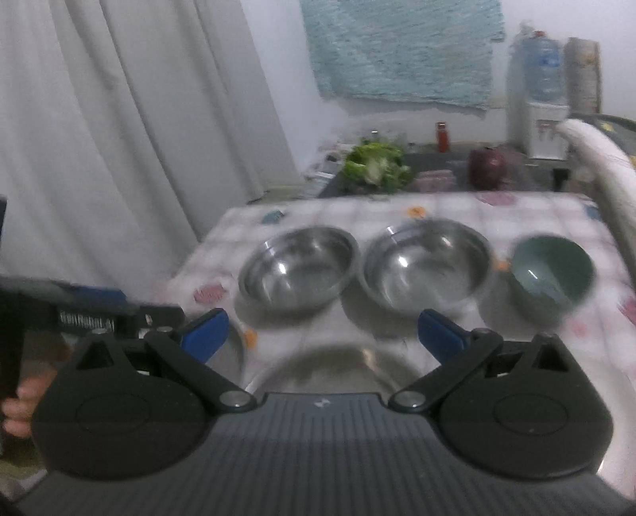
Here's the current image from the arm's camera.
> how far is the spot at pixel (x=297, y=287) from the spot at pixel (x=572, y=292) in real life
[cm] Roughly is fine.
38 centimetres
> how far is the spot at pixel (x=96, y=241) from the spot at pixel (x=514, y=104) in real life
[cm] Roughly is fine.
250 centimetres
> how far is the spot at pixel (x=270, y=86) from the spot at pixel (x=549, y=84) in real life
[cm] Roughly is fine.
170 centimetres
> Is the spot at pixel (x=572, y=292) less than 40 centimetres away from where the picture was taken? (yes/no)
yes
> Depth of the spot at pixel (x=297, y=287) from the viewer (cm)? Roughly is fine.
43 centimetres
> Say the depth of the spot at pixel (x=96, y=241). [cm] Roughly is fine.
101 centimetres
